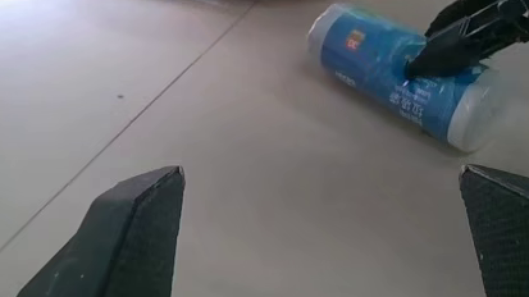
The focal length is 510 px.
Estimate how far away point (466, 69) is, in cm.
30.6
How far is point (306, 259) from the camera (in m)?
0.277
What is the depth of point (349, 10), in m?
0.366
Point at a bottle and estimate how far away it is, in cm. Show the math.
Pixel: (360, 48)
Edges: (311, 27), (498, 121)
Size in the image = sqrt((498 - 311)^2 + (121 - 27)^2) = 209 px
True size ≈ 14.4 cm
Distance = focal length * true size / size in the image = 510 * 14.4 / 209 = 35.1 cm
